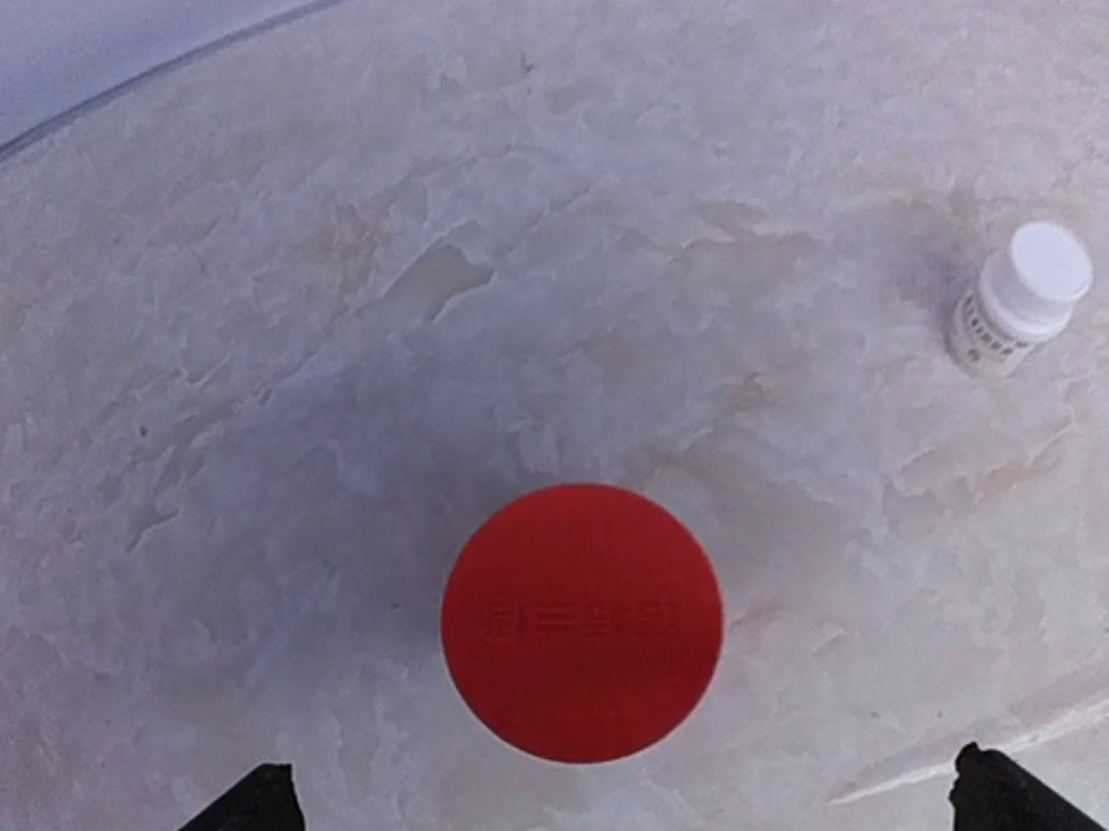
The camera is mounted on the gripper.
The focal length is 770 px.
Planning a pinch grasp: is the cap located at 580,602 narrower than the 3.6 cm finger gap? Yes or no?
No.
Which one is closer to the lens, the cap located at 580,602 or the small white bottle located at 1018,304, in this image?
cap
